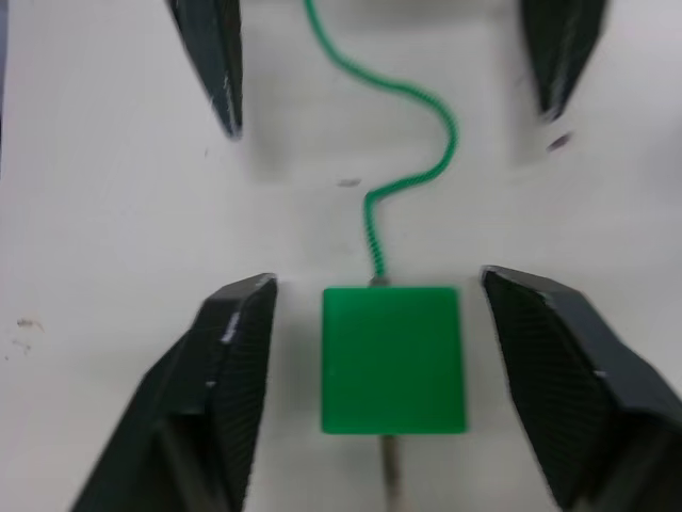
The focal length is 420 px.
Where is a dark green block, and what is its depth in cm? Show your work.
Location: (391, 340)
Endpoints: (393, 287), (393, 433)
Size in pixels = 433 − 287 = 146 px
Physical size ≈ 3.0 cm
Distance from the camera = focal length × physical size ÷ size in pixels = 420 × 3.0 ÷ 146 = 8.6 cm
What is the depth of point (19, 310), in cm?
11.2
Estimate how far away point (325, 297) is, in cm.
9.5
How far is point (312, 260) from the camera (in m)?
0.110
